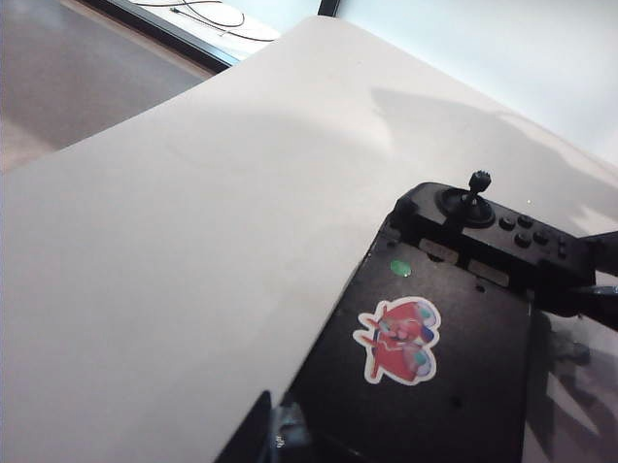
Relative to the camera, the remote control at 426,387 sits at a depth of 6.5 inches.
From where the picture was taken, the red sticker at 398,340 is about 7.0 inches away.
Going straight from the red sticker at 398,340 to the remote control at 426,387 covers 0.8 inches.
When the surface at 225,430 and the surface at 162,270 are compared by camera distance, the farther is the surface at 162,270.
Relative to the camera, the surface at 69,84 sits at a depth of 56.1 inches.
